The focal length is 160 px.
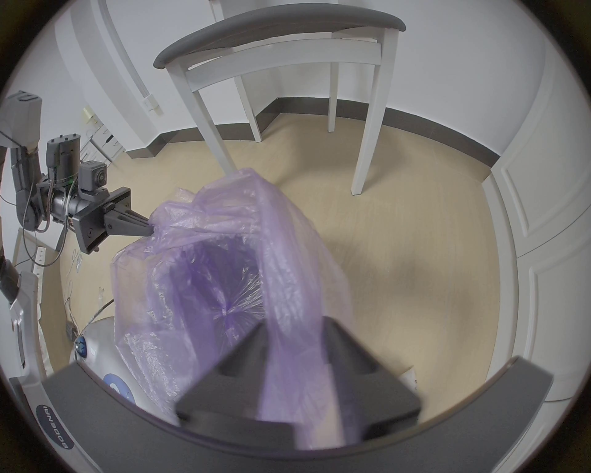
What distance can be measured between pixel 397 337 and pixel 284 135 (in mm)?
822

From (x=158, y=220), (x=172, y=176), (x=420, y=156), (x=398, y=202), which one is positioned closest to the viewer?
(x=158, y=220)

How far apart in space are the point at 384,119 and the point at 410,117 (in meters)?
0.13

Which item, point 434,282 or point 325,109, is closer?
point 434,282

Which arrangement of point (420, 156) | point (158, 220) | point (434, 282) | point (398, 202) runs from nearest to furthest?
1. point (158, 220)
2. point (434, 282)
3. point (398, 202)
4. point (420, 156)

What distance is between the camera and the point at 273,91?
606 millimetres

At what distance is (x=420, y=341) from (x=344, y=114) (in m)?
0.93

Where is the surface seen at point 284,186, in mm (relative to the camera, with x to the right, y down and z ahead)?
(-34, -167, 510)

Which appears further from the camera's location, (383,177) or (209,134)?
(383,177)

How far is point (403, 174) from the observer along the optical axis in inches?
18.69

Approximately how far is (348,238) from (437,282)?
276 millimetres

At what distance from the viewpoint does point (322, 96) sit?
0.59m

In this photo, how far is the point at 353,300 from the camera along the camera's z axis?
34.4 centimetres

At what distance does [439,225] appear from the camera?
38.4 centimetres

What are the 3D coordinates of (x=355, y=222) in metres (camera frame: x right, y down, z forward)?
(0.167, -0.042, 0.424)

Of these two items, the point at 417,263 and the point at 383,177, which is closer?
the point at 417,263

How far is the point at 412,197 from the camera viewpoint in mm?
434

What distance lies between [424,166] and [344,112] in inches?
17.61

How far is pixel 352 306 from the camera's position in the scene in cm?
33.8

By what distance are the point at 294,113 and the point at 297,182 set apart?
52.2 centimetres

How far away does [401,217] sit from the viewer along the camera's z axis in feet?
1.35

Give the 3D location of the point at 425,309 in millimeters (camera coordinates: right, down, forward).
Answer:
(324, 179, 304)

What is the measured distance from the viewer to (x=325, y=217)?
44.2 centimetres
